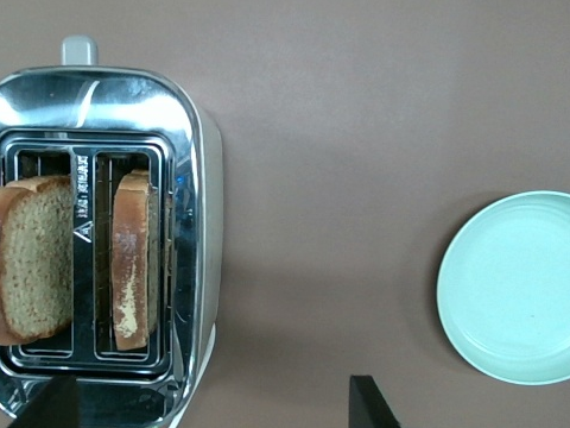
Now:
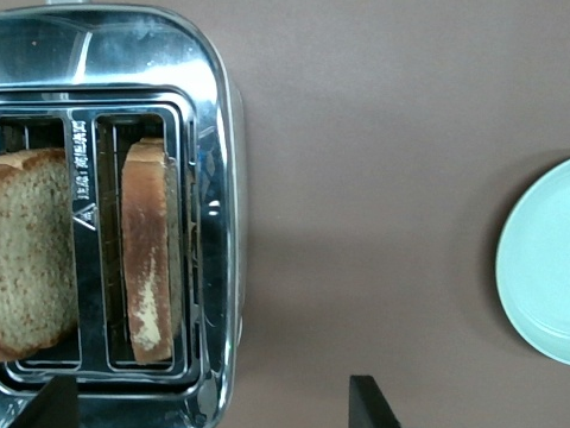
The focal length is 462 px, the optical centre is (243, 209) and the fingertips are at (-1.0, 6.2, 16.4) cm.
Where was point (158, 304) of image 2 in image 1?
[136, 300]
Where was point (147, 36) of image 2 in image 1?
[140, 93]
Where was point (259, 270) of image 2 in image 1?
[230, 288]
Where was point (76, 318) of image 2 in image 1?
[71, 314]
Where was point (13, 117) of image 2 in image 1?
[31, 150]
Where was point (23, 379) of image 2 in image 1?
[23, 364]
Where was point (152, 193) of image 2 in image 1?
[136, 214]
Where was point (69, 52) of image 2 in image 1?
[78, 103]
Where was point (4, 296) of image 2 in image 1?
[15, 291]
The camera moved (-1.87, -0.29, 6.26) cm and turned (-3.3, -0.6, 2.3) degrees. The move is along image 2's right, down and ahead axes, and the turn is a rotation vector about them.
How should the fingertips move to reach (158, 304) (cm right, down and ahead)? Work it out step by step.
In image 1: (136, 300)
Lens distortion: small
Corrected for the turn = (136, 300) rotated by (3.3, 0.6, -2.3) degrees = (145, 277)
Shift in y = 277 - 304 = -27 px
Pixels from centre = 277 - 209 = 68 px
Depth = (focal length · move down - pixels from centre · move ahead) / shift = (462 · (-0.29) - 68 · 6.26) / (-27) = (-133.98 - 425.68) / (-27) = -559.66 / (-27) = 20.7 cm
Right of the camera = (x - centre x) · depth / focal length = (158 - 243) · 20.7 / 462 = -3.8 cm
Down from the camera = (y - centre y) · depth / focal length = (304 - 209) · 20.7 / 462 = 4.3 cm
Offset = (right, down, depth) - fingertips = (-3.8, 4.3, 20.7) - (-1.0, 6.2, 16.4) = (-2.8, -1.9, 4.3) cm
Would closing now pinch that exact spot? no
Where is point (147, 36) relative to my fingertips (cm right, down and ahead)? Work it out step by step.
In image 1: (140, 93)
Lens distortion: small
Corrected for the turn = (140, 93) rotated by (3.3, 0.6, -2.3) degrees = (138, 69)
Shift in y = 69 - 36 = 33 px
Pixels from centre = 69 - 209 = -140 px
Depth = (focal length · move down - pixels from centre · move ahead) / shift = (462 · (-0.29) - (-140) · 6.26) / 33 = (-133.98 - (-876.4)) / 33 = 742.42 / 33 = 22.5 cm
Right of the camera = (x - centre x) · depth / focal length = (147 - 243) · 22.5 / 462 = -4.7 cm
Down from the camera = (y - centre y) · depth / focal length = (36 - 209) · 22.5 / 462 = -8.4 cm
Offset = (right, down, depth) - fingertips = (-4.7, -8.4, 22.5) - (-1.0, 6.2, 16.4) = (-3.7, -14.6, 6.1) cm
Would closing now pinch that exact spot? no
